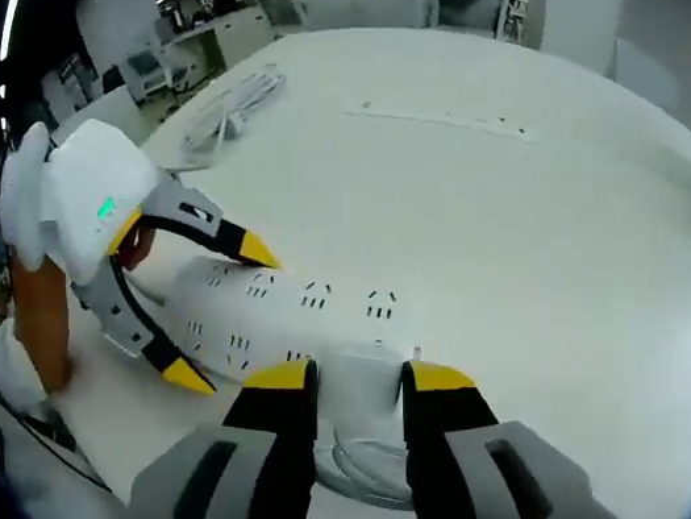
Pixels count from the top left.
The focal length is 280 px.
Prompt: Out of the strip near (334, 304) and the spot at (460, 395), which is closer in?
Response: The spot at (460, 395).

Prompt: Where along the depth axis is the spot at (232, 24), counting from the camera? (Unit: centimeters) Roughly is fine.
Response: 185 cm.

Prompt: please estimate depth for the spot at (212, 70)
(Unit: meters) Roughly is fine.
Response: 2.46 m.

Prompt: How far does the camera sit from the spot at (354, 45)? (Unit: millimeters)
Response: 557 mm.

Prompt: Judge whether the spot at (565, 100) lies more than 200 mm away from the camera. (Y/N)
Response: Y.

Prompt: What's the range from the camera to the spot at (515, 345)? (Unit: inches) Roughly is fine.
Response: 7 in.

